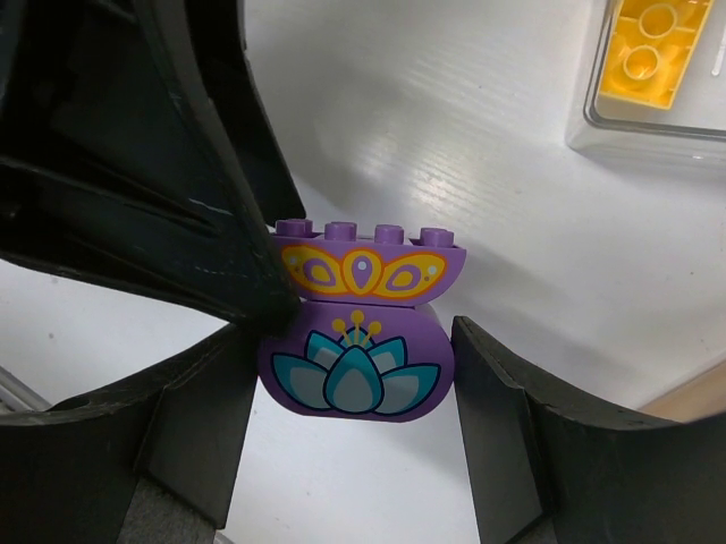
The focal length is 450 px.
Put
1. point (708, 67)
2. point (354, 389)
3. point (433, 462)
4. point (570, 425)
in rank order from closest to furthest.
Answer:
point (570, 425), point (354, 389), point (708, 67), point (433, 462)

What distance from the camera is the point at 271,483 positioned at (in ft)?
0.868

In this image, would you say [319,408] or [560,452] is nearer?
[560,452]

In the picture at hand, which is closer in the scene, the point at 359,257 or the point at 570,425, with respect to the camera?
the point at 570,425

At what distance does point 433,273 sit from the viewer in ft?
0.423

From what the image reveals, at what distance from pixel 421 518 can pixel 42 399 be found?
26.9 centimetres

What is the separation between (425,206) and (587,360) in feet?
0.354

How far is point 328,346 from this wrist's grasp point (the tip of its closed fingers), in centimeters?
1.6

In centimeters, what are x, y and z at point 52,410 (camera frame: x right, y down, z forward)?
(-5.3, 2.4, 7.3)

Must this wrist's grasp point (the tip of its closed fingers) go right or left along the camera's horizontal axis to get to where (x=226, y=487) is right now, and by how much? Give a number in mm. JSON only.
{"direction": "left", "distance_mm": 32}

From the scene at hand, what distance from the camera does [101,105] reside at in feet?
0.321

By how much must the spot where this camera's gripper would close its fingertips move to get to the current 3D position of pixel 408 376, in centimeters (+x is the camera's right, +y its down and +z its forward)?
(1.7, 1.5, -1.1)

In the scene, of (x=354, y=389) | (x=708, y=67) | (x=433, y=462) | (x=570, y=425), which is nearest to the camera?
(x=570, y=425)

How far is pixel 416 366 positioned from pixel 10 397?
33.1 cm

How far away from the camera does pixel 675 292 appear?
0.655ft

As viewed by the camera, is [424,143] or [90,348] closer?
[424,143]

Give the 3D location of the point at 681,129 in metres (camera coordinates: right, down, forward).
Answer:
(0.097, -0.044, 0.138)

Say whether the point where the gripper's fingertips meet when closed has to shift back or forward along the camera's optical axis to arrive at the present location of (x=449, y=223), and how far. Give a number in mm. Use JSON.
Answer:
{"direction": "forward", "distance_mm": 74}

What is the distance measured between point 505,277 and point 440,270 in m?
0.101

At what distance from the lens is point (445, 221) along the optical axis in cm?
22.4

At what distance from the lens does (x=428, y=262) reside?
0.128m

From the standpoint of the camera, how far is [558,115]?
0.674 ft

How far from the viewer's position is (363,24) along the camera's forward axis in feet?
0.737

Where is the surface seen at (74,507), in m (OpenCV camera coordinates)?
(-0.041, 0.033, 0.061)

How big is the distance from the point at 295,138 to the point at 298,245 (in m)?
0.131

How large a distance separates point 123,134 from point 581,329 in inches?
7.91

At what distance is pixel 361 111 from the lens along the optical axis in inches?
9.02
